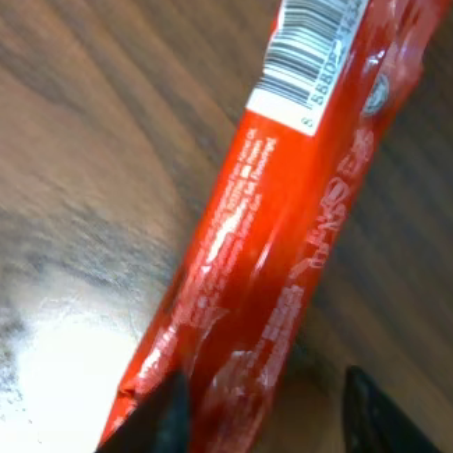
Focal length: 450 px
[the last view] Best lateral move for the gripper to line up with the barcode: right.
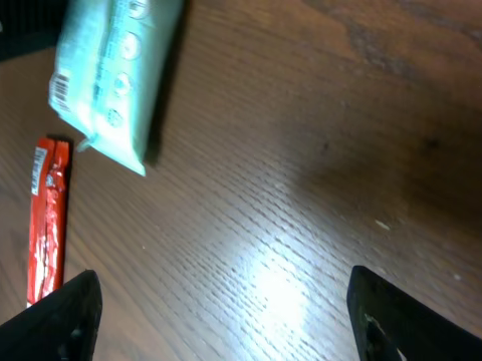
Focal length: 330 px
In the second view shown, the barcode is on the left.
